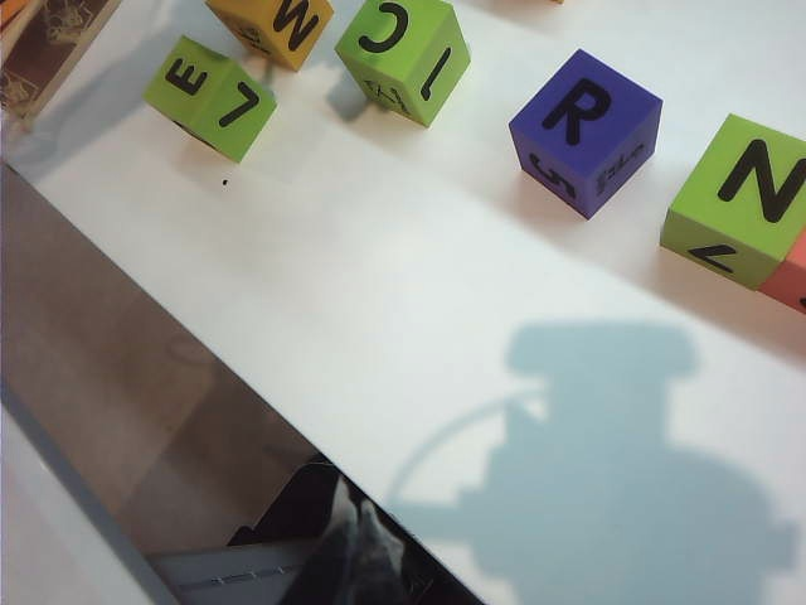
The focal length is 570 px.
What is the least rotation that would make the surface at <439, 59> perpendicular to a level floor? ~1°
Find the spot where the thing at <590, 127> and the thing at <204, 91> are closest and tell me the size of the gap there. ~18 cm
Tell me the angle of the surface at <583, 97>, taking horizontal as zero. ~0°
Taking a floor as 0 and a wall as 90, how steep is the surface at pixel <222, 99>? ~87°
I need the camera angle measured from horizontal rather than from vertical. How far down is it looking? ~67°
